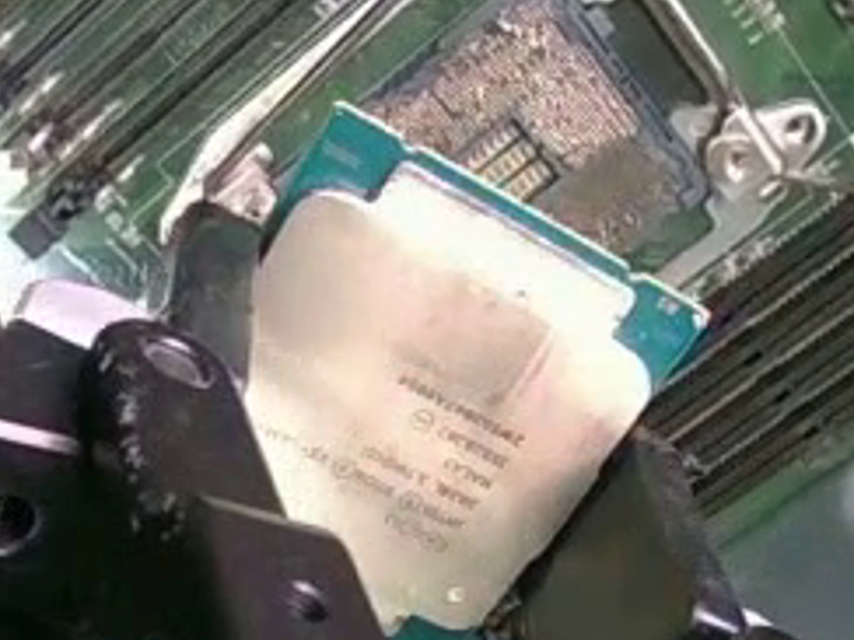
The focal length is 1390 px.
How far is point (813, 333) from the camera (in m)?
0.262
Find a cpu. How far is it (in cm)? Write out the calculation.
Pixel: (456, 414)
Endpoints: (250, 287), (586, 488)
Span in pixels = sqrt((586 - 250)**2 + (488 - 287)**2) = 392 px
Actual span ~ 4.2 cm
Distance = focal length * actual span / span in pixels = 1390 * 4.2 / 392 = 14.9 cm
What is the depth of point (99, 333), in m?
0.116
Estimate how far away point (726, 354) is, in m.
0.262
